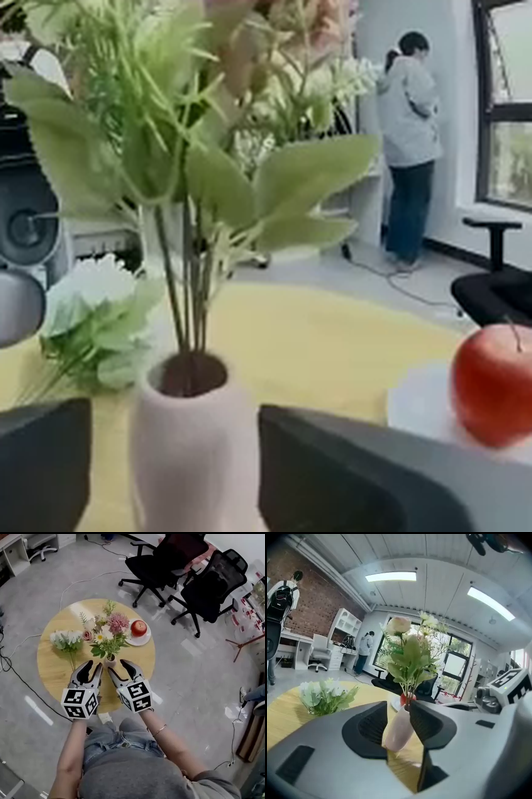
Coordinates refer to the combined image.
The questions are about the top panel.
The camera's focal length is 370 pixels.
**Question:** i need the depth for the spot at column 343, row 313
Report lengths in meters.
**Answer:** 0.456 m

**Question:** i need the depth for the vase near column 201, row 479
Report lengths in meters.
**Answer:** 0.122 m

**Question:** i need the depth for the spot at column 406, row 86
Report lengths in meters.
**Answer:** 2.161 m

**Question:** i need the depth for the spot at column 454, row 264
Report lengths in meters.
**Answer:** 2.563 m

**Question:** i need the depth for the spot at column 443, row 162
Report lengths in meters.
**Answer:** 2.641 m

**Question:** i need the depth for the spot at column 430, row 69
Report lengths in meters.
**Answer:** 2.499 m

